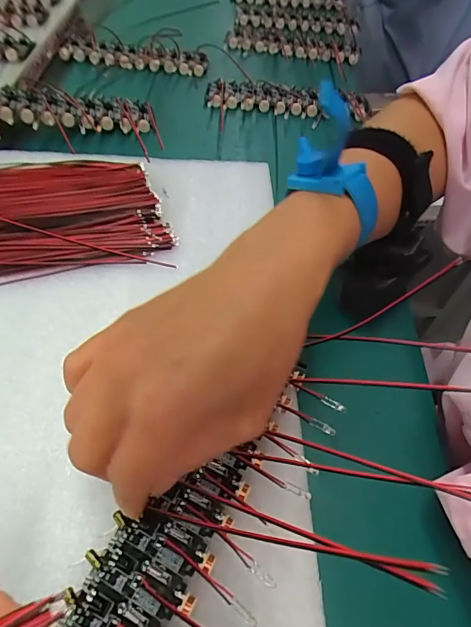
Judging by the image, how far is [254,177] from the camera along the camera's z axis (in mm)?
329

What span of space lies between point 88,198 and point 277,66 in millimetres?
329

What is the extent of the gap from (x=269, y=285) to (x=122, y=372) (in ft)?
0.197

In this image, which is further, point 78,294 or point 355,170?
point 78,294

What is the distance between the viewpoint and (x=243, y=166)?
1.101 ft

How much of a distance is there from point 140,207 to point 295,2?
529mm

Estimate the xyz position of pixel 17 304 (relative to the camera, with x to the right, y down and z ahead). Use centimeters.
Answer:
(-12.8, -0.5, 24.5)

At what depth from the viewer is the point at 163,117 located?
0.405 m

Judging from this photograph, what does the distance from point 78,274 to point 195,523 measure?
0.161 metres

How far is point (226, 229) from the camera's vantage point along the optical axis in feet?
0.963

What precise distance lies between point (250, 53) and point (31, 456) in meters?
0.494

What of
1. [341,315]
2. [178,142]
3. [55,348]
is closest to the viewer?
[55,348]

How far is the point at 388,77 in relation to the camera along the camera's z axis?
3.114ft

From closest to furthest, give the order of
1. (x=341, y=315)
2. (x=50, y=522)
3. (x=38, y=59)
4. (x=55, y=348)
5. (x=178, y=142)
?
(x=50, y=522) < (x=55, y=348) < (x=341, y=315) < (x=178, y=142) < (x=38, y=59)

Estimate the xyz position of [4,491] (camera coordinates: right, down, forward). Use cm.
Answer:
(-10.3, 7.9, 18.5)

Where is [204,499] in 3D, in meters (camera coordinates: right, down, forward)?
(-0.014, 0.082, 0.184)

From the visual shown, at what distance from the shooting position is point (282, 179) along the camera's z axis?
39.8cm

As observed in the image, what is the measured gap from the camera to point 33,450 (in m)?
0.196

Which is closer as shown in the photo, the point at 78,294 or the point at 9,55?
the point at 78,294

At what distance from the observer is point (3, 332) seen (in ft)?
0.766

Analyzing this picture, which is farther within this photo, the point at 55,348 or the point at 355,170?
the point at 55,348

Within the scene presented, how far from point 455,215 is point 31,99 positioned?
0.355 meters

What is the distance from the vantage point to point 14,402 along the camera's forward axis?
210 mm
